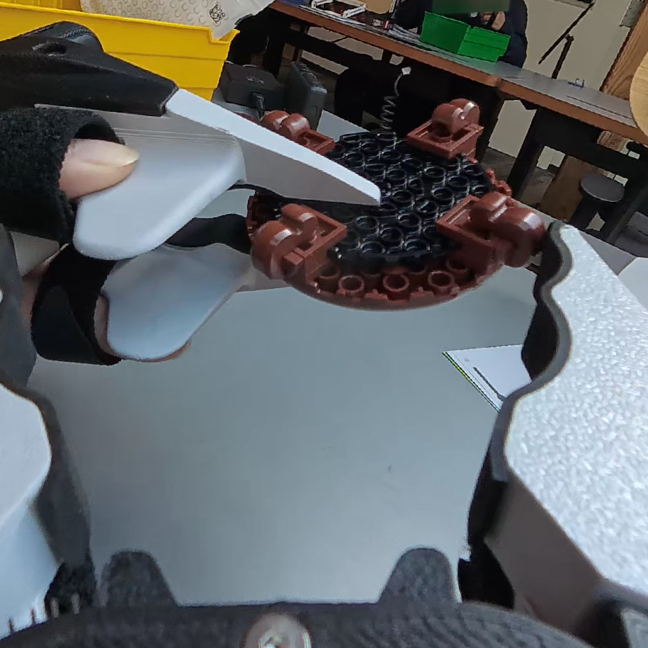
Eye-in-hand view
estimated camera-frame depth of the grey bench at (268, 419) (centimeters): 24.8
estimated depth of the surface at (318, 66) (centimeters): 361.0
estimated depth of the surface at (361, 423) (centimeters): 26.4
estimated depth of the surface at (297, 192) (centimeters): 15.6
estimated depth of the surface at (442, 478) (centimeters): 25.3
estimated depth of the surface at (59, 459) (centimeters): 7.3
